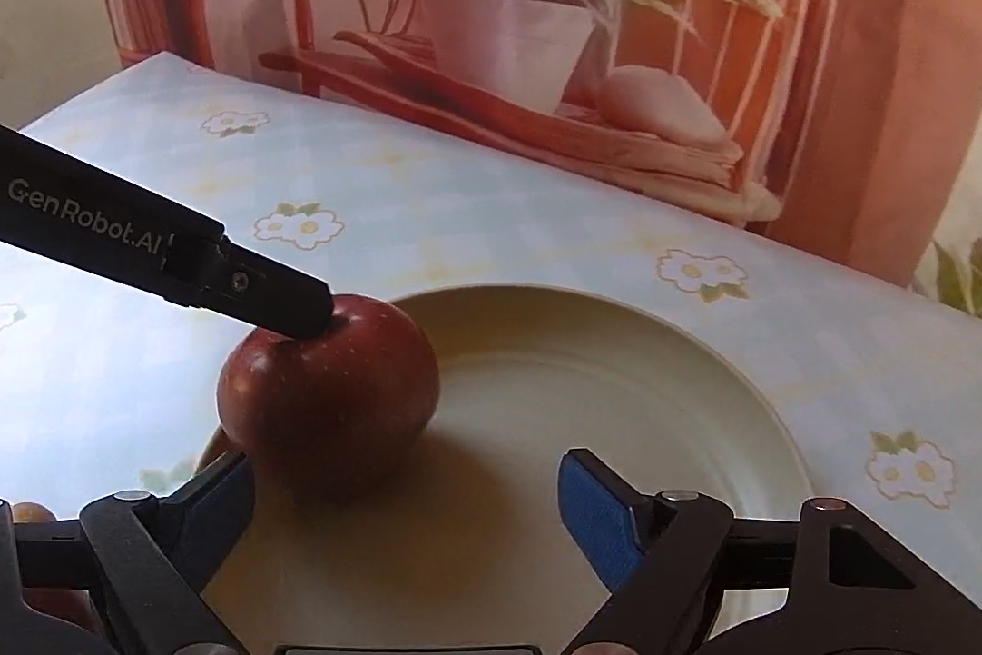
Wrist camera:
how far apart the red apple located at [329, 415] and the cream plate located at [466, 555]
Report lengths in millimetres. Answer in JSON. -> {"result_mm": 65}
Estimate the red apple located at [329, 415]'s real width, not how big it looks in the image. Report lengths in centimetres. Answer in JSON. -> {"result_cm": 6.5}
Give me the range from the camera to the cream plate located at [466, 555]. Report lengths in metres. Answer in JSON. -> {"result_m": 0.203}
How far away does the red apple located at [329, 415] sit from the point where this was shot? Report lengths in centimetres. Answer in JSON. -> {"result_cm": 18.5}
